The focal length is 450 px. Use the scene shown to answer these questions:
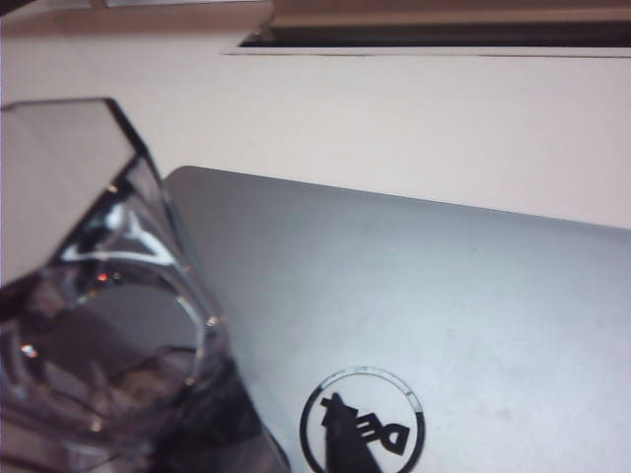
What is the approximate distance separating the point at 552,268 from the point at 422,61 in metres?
0.253

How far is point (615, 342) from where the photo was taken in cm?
15.3

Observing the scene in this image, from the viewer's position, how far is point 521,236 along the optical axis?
0.194 m

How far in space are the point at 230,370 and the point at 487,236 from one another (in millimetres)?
122

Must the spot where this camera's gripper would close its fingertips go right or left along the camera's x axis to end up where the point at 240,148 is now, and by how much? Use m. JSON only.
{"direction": "left", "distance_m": 0.049}

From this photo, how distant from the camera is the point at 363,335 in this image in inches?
6.69

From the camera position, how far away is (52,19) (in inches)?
26.36

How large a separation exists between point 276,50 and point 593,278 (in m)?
0.365

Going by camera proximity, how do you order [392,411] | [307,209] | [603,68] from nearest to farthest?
[392,411] → [307,209] → [603,68]

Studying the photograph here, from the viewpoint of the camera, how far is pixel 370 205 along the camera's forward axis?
0.733 ft

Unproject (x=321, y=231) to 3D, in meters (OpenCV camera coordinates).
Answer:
(0.000, -0.002, 0.215)

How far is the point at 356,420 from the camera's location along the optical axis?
14.7cm

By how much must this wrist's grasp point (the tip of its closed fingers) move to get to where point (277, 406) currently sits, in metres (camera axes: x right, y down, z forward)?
(-0.006, 0.022, 0.059)

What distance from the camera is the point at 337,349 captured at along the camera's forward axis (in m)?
0.167

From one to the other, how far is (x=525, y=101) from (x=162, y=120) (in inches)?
10.92

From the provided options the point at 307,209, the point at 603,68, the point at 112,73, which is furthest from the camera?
the point at 112,73

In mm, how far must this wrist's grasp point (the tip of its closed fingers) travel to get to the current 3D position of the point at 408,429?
64

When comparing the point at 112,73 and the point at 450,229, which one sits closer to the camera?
the point at 450,229

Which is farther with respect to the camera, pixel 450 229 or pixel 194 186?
pixel 194 186

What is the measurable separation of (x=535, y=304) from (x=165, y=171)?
0.816 feet

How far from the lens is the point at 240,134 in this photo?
336 millimetres

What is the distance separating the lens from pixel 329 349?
0.550ft

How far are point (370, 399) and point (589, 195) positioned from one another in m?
0.165

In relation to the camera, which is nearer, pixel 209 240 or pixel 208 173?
pixel 209 240

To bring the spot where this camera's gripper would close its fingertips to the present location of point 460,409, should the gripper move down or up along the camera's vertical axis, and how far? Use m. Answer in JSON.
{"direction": "down", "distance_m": 0.019}

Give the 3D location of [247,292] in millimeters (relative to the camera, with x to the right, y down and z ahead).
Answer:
(-32, 25, 194)

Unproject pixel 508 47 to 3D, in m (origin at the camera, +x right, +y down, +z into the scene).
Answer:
(0.153, -0.154, 0.370)
